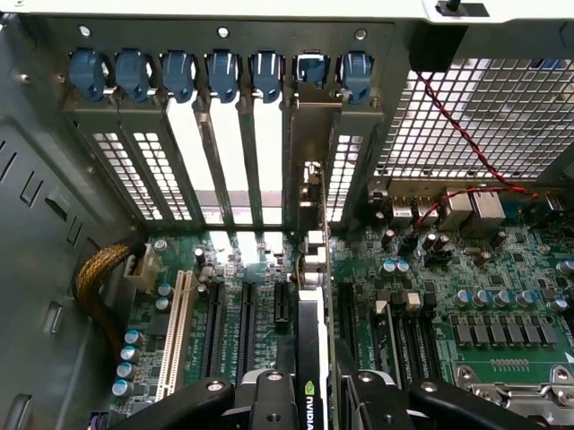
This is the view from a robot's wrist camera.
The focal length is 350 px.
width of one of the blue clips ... 1.3 centimeters
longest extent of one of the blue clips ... 2.2 centimeters
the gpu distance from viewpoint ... 14.0 centimeters
